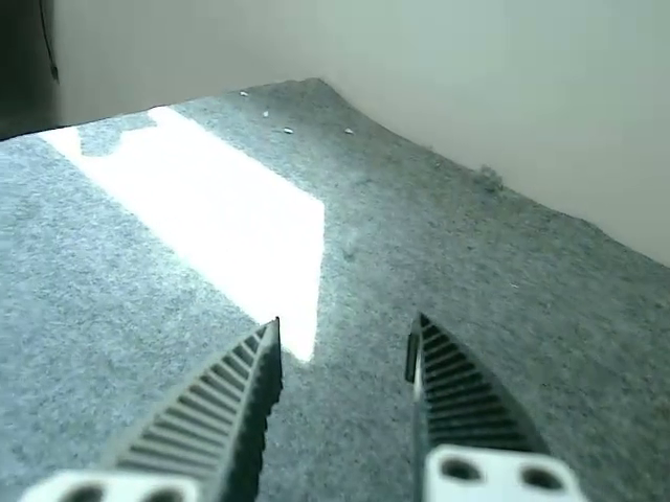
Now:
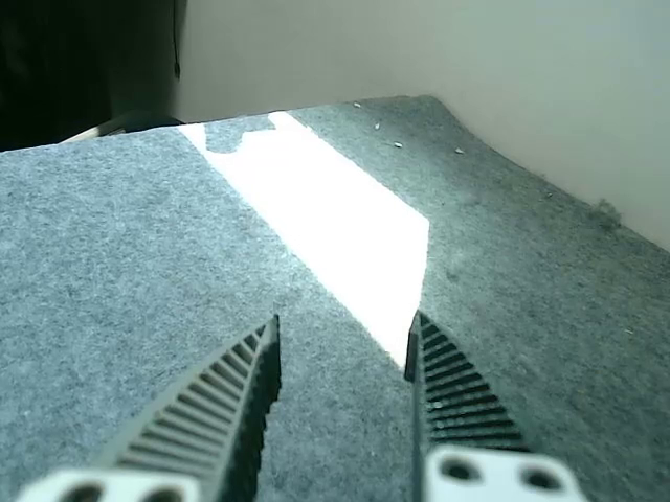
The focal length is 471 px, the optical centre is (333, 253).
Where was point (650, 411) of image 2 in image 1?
[536, 356]
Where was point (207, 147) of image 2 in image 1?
[82, 152]
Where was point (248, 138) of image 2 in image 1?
[127, 138]
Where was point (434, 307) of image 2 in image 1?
[333, 289]
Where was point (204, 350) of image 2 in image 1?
[91, 369]
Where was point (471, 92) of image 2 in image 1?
[355, 72]
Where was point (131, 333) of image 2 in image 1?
[6, 362]
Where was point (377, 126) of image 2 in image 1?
[265, 113]
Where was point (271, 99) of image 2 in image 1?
[158, 95]
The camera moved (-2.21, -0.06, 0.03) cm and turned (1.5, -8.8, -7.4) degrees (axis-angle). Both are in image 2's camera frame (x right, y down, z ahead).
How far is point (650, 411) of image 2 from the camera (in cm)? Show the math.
Match in image 1: (536, 356)
Lens distortion: small
Corrected for the turn = (536, 356) rotated by (-1.5, 8.8, 7.4) degrees = (613, 411)
Parallax in x = 613 − 650 = -37 px
Pixels from centre = 613 − 333 = 280 px
Depth = (focal length × move right − pixels from centre × move ahead) / parallax = (471 × (-2.21) − 280 × 0.03) / (-37) = (-1040.91 − 8.4) / (-37) = -1049.31 / (-37) = 28.4 cm
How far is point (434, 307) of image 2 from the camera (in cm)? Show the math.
Match in image 1: (333, 289)
Lens distortion: small
Corrected for the turn = (333, 289) rotated by (-1.5, 8.8, 7.4) degrees = (400, 306)
Parallax in x = 400 − 434 = -34 px
Pixels from centre = 400 − 333 = 67 px
Depth = (focal length × move right − pixels from centre × move ahead) / parallax = (471 × (-2.21) − 67 × 0.03) / (-34) = (-1040.91 − 2.01) / (-34) = -1042.92 / (-34) = 30.7 cm
